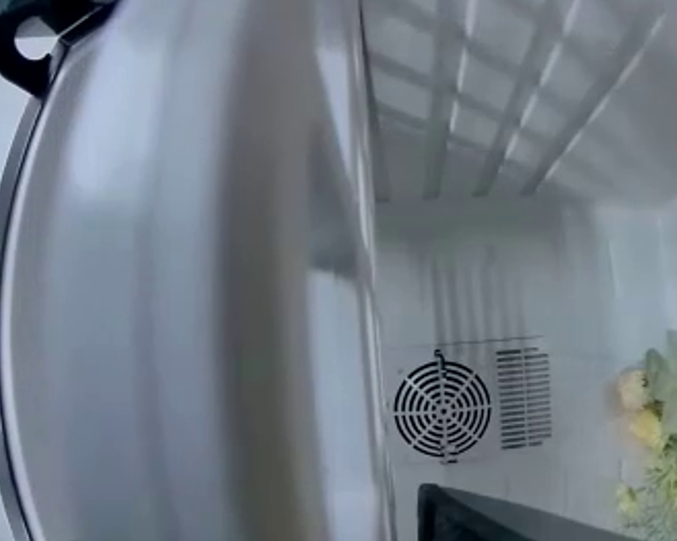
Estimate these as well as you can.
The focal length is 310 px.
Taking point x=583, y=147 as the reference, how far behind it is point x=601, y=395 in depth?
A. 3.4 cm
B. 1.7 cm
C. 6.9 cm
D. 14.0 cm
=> A
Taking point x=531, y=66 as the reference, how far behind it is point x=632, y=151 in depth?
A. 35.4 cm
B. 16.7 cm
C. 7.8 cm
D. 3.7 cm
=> D
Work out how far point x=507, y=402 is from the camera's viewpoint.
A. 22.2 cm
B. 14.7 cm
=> A
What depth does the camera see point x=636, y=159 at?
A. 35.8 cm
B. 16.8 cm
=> B
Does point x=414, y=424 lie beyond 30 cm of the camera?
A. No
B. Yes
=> A
